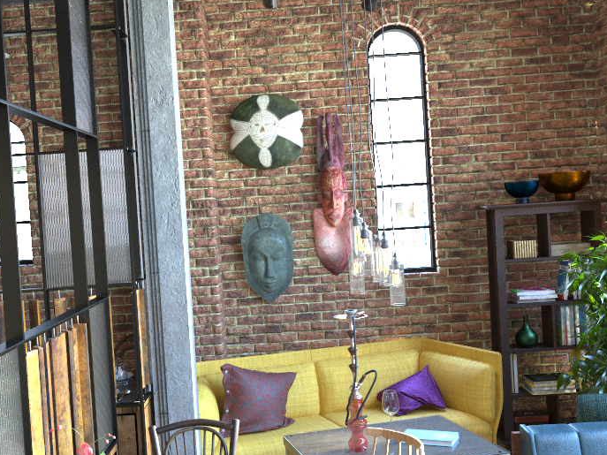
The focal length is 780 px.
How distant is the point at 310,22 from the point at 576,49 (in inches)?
73.3

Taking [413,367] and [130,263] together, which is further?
[413,367]

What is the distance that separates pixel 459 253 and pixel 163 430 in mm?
3049

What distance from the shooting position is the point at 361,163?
5536 mm

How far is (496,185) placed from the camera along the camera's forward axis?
5565 millimetres

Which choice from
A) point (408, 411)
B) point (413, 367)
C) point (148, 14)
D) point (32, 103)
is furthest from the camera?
point (413, 367)

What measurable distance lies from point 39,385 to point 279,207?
11.0 feet

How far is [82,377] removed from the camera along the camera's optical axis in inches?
110

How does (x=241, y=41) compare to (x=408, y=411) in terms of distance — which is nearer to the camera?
(x=408, y=411)

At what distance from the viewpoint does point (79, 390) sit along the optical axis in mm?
2692

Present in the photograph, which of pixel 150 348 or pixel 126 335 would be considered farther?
pixel 126 335

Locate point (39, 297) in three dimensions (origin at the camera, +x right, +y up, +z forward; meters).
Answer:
(-1.90, -0.50, 5.50)

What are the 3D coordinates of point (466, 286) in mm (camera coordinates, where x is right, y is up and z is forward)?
(1143, -418, 5580)

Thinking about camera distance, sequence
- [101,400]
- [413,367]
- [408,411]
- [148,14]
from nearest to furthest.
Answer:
[101,400]
[148,14]
[408,411]
[413,367]

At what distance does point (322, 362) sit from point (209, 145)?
1646 mm

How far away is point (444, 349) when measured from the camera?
535 centimetres

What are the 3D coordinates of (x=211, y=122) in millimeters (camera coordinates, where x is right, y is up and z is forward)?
(-642, 731, 5382)

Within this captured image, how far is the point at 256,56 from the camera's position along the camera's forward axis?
5.50m

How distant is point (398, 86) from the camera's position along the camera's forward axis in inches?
223

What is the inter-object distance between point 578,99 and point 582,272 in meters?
1.44

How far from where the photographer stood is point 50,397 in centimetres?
240

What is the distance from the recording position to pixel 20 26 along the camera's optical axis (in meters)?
5.44

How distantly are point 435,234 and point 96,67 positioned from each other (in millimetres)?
2691
